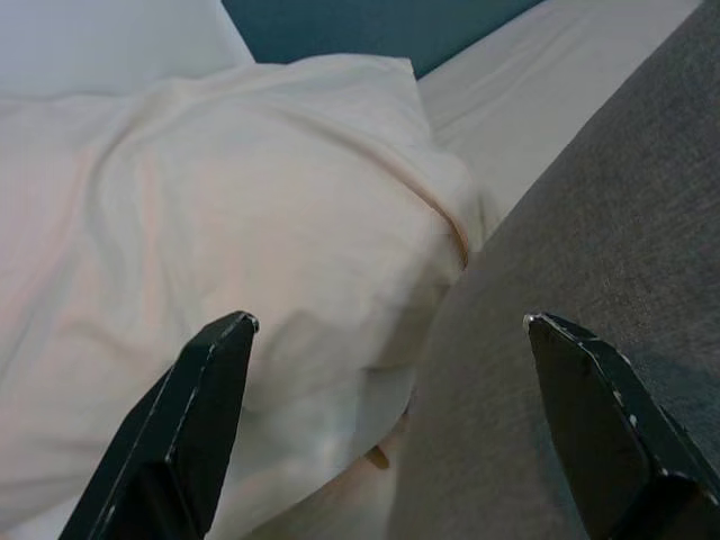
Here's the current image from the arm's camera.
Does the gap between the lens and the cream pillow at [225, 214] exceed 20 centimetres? Yes
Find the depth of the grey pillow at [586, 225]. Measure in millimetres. 157 millimetres
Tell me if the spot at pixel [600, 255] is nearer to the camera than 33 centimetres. Yes
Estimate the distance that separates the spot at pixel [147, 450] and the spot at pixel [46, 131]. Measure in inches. 15.9 inches
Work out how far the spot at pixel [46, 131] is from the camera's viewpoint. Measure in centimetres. 37.1 centimetres
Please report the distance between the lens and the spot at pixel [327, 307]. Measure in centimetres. 34.2 centimetres
